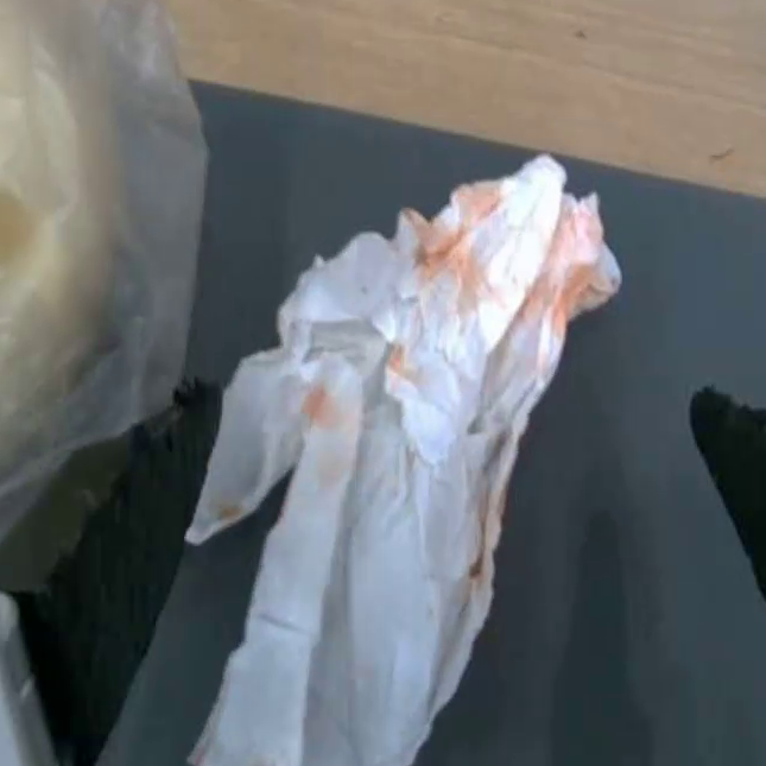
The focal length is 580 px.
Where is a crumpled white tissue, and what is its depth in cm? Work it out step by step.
Pixel: (399, 500)
Edges: (224, 403), (501, 514)
Size in the image = sqrt((501 - 224)^2 + (514 - 403)^2) = 298 px
Physical size: about 6.3 cm
Distance = focal length * physical size / size in the image = 580 * 6.3 / 298 = 12.3 cm
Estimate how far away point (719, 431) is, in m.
0.115
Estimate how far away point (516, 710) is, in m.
0.122
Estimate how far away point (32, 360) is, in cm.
8.8
